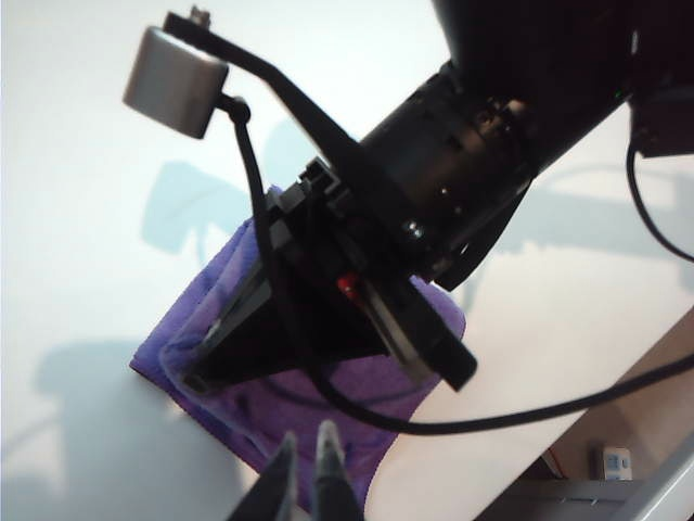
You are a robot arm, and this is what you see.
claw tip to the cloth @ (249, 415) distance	19.2 centimetres
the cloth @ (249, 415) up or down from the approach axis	down
